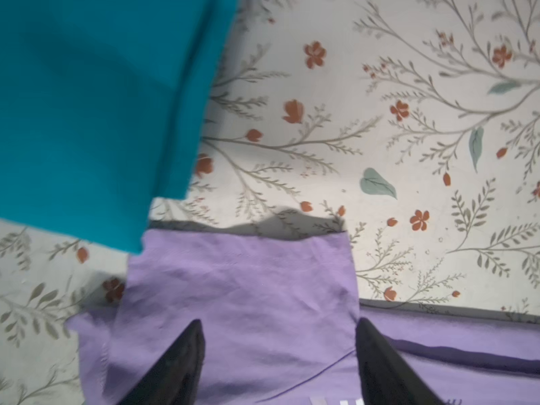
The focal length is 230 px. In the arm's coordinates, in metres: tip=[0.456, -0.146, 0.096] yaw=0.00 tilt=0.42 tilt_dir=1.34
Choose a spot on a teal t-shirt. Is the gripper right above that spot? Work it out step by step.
Teal t-shirt: at (59, 105)
Where the gripper would land: (266, 268)
Gap right in the image ≈ -0.084 m
Gap up in the image ≈ 0.087 m
Image right, in the arm's axes = (cos(yaw), sin(yaw)) = (cos(0.00), sin(0.00)) = (1.000, 0.000)
Image up, in the arm's axes = (-sin(yaw), cos(yaw)) = (0.000, 1.000)
Move = gap right × image right + gap up × image up = -0.084 × (1.000, 0.000) + 0.087 × (0.000, 1.000) = (-0.084, 0.087) m
Goal = tip + move = (0.456, -0.146) + (-0.084, 0.087) = (0.372, -0.059) m
Distance to move = √((-0.084)² + 0.087²) = 0.121 m
Lined up (within 0.02 m)? 0.121 ≥ 0.02, so no
